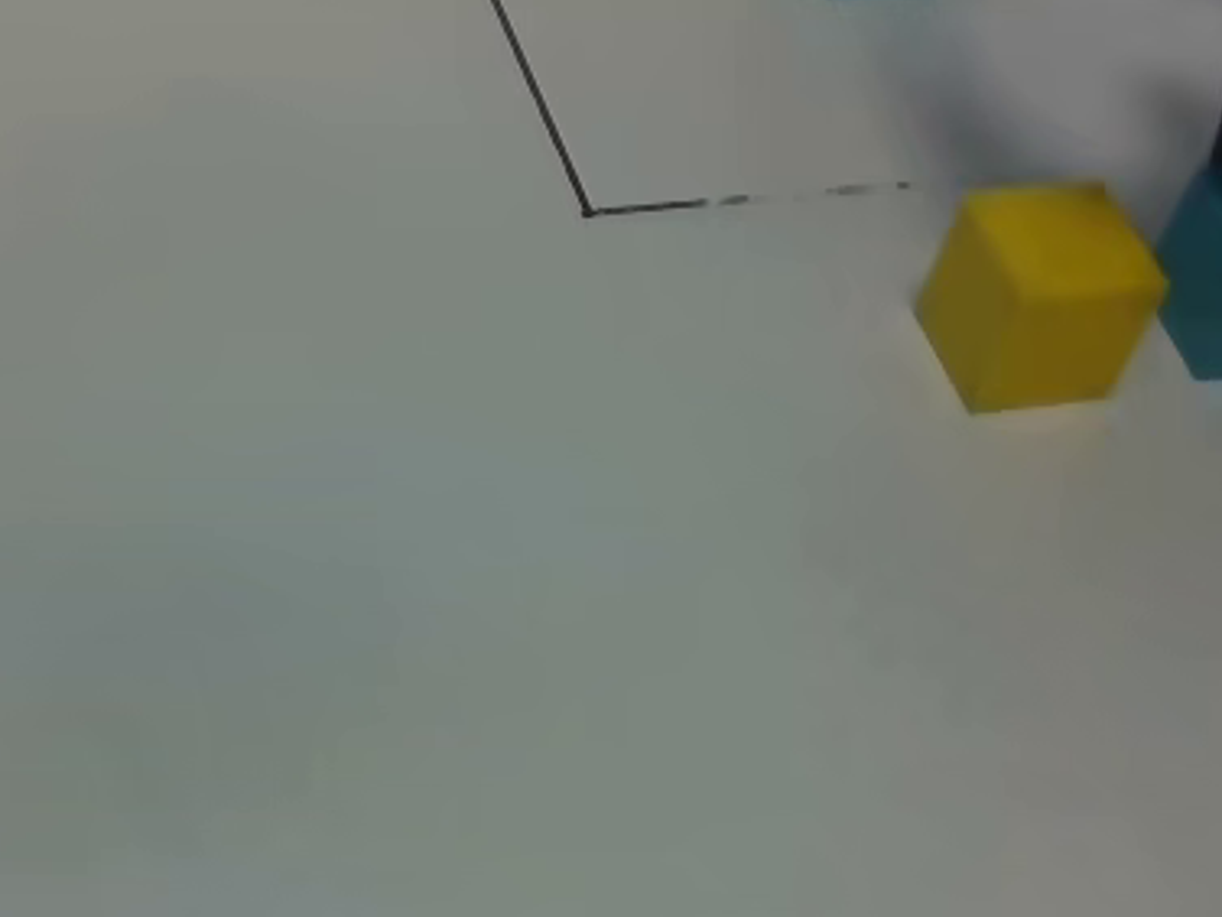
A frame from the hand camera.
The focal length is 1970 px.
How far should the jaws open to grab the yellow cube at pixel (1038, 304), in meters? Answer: 0.061 meters.
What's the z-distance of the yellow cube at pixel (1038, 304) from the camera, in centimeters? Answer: 48.0 centimeters.
